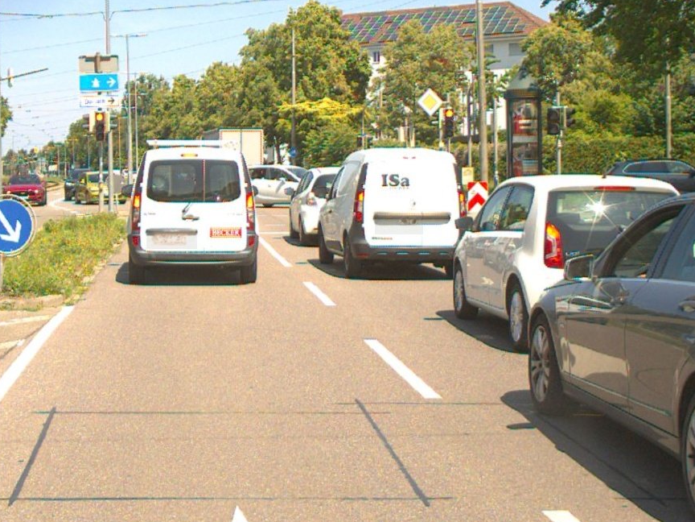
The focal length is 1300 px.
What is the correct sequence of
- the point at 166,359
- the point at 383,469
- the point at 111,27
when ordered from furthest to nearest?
the point at 111,27 → the point at 166,359 → the point at 383,469

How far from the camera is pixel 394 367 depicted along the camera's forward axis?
10276mm

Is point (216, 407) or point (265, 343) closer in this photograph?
point (216, 407)

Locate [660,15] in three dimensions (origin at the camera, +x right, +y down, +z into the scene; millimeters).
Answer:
(12649, -9505, 53898)

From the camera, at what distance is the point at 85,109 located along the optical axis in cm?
4028

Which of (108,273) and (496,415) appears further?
(108,273)

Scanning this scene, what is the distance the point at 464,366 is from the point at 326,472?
12.1 ft

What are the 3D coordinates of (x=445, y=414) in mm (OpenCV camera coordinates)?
(599, 907, 8311)

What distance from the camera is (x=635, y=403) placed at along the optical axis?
6904 mm

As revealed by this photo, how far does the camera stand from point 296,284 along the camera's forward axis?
17209mm

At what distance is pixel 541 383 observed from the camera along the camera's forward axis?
8.78 m

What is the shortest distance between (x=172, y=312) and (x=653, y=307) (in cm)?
813

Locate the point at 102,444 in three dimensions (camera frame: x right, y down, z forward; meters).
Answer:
(-1.37, 0.98, 7.26)

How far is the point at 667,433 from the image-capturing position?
683 centimetres

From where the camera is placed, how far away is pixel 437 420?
825 cm

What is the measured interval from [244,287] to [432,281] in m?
2.78

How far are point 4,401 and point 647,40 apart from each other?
6009 centimetres

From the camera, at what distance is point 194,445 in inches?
285

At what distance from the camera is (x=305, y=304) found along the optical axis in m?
14.8

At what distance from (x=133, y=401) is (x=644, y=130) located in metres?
65.8

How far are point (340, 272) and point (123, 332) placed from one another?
24.8 ft

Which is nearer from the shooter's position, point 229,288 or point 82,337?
point 82,337

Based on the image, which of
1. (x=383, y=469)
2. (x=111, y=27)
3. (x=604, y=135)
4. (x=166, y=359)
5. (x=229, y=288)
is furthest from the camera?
(x=604, y=135)
